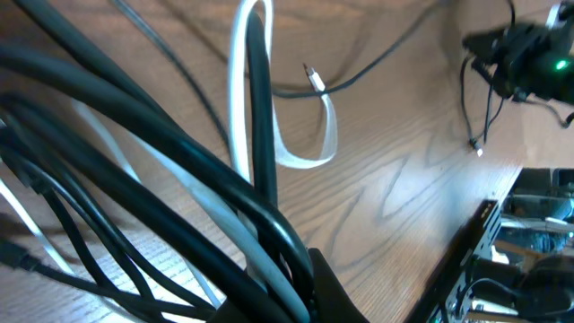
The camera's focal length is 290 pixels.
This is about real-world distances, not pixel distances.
The direct distance between pixel [225, 144] and pixel [343, 269] works out to 182 millimeters.
Along the viewing axis, pixel [355, 244] lies beyond pixel [225, 144] by 98 millimeters.
In the depth comparison of pixel [318, 163] and pixel [169, 48], the closer one is pixel [169, 48].
Pixel [187, 284] appears at a camera distance of 194 millimeters.
Pixel [460, 21] appears at a camera distance of 508 millimeters.
The z-distance from the camera to pixel [343, 269] is 299 millimeters.
